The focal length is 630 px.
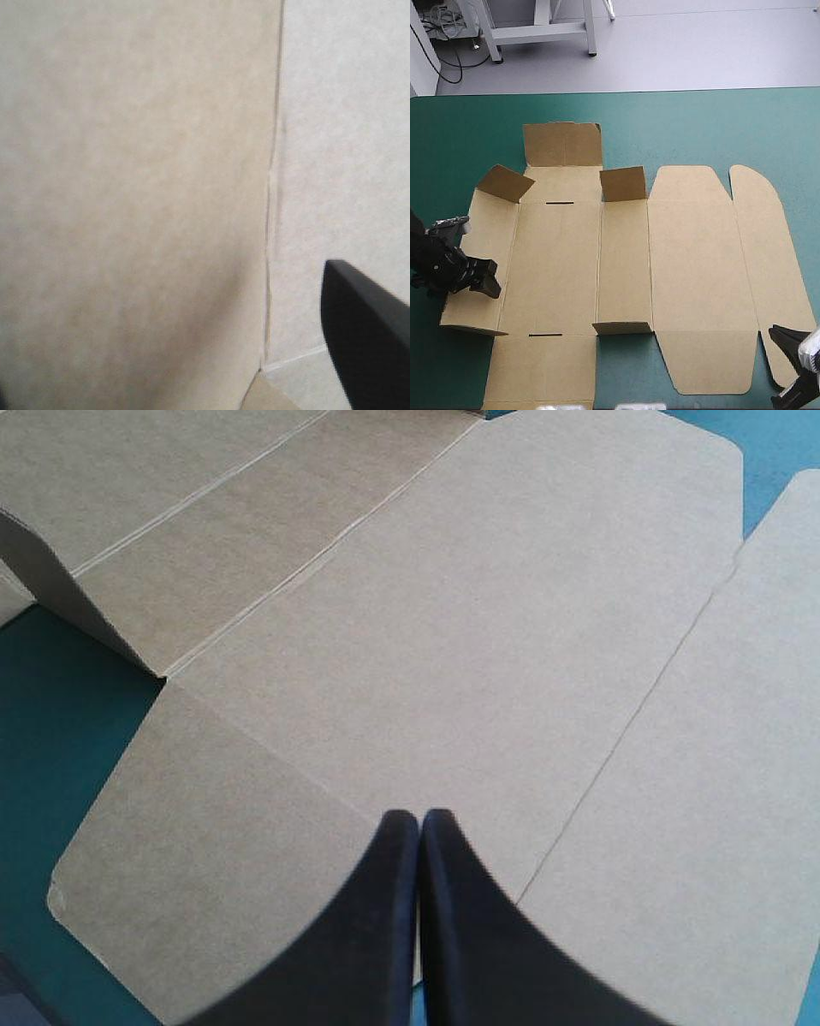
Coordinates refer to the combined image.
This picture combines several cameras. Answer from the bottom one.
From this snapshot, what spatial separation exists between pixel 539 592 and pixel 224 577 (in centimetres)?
17.1

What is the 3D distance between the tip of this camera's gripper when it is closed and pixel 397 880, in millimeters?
31

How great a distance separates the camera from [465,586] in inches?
13.64

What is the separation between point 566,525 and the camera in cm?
38.0

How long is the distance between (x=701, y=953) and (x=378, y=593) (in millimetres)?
220

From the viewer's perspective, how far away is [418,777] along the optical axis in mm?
276

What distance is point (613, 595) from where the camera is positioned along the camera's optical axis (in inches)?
13.63

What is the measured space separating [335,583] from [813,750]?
0.806 feet

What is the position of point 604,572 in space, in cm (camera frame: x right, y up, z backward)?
(11.0, 6.5, -35.7)

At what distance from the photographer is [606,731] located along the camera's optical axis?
29.3 cm

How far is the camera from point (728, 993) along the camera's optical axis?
9.00 inches

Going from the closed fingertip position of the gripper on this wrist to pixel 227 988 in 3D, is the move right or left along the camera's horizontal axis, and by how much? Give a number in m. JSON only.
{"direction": "left", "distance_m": 0.065}

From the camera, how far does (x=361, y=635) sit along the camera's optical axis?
1.060ft

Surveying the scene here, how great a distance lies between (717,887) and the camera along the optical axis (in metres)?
0.251

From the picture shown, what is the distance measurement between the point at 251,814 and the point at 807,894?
224 mm

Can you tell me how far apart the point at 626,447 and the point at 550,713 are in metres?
0.233

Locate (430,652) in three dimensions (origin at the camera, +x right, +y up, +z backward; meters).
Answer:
(0.011, 0.018, -0.318)

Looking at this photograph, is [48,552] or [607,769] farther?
[607,769]

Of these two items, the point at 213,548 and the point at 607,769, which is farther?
the point at 213,548

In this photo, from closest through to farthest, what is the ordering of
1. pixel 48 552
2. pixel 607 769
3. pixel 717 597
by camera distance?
pixel 48 552, pixel 607 769, pixel 717 597

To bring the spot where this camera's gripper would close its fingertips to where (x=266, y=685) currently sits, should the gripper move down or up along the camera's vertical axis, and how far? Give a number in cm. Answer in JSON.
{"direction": "up", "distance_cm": 3.4}

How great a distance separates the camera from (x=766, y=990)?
0.229 m

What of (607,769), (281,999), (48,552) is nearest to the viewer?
(281,999)

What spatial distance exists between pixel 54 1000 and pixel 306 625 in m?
0.188

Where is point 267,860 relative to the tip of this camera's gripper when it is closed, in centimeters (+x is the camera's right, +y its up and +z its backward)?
(-5.8, -3.6, -13.0)

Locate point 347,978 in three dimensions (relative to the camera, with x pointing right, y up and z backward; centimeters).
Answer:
(-0.7, -3.1, -6.8)

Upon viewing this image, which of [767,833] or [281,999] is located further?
[767,833]
